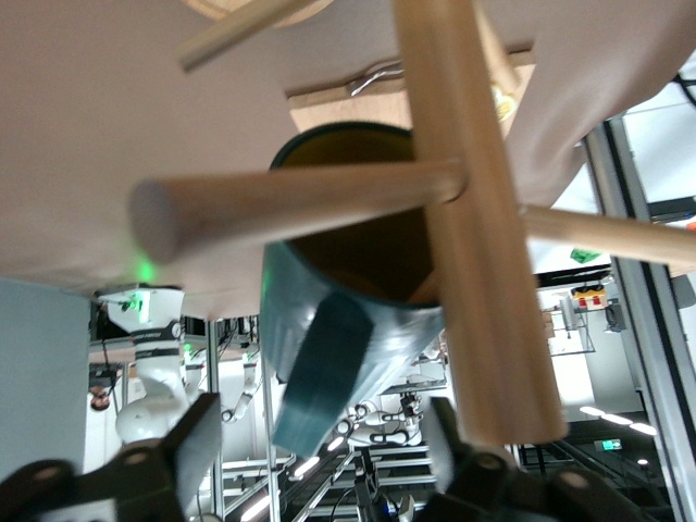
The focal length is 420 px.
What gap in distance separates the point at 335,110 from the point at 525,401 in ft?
1.264

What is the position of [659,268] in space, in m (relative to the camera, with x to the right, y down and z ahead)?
(0.348, 0.003, 0.471)

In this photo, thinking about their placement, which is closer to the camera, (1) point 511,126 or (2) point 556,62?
(2) point 556,62

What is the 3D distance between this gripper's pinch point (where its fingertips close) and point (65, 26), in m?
0.346

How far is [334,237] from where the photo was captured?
16.0cm

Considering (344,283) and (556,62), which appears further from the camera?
(556,62)

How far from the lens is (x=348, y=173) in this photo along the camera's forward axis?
91mm

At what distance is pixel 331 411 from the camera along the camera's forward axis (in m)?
0.139

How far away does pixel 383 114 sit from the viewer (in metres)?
0.442

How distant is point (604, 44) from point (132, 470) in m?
0.485

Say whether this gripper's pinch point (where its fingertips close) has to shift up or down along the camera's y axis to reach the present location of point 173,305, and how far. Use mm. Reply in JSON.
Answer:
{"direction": "down", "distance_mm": 47}

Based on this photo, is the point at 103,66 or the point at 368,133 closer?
the point at 368,133

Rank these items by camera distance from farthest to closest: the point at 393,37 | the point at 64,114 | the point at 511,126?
the point at 511,126 > the point at 64,114 > the point at 393,37

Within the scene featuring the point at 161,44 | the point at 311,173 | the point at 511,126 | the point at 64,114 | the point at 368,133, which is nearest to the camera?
the point at 311,173

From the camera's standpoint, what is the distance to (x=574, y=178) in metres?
0.711

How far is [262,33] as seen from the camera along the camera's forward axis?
13.32 inches

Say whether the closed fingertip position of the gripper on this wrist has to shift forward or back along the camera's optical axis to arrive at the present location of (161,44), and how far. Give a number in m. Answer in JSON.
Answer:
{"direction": "forward", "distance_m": 0.173}

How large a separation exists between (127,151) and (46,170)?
10.9 cm

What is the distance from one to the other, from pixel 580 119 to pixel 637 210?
0.421 ft

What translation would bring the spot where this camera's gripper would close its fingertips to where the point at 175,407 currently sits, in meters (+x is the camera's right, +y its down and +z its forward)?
(-0.452, 0.310, 0.937)

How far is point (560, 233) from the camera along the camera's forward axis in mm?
113

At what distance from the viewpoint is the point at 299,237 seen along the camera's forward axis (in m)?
0.155

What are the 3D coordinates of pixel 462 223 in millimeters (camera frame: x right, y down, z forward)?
(27, -10, 103)

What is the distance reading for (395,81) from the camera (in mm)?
407

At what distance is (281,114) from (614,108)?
0.387m

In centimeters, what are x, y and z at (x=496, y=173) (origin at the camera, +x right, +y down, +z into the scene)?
(3.6, -2.3, 10.4)

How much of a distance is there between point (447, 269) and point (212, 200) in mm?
58
